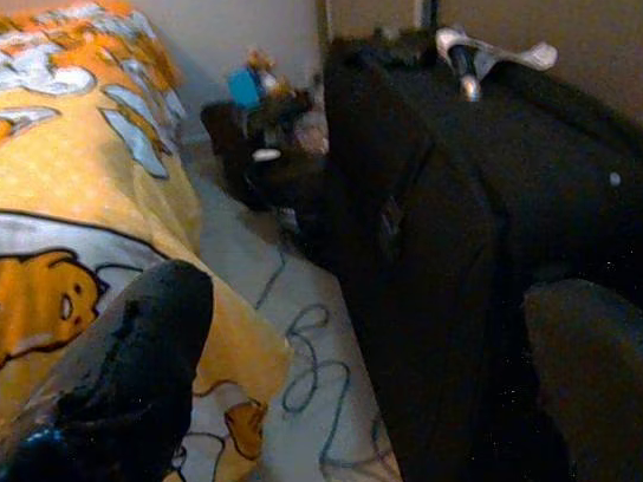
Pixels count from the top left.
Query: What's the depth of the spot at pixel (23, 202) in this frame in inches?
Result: around 18.8 inches
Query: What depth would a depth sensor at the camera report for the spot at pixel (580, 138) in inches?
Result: around 18.6 inches
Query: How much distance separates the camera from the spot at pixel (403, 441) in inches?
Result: around 28.8 inches
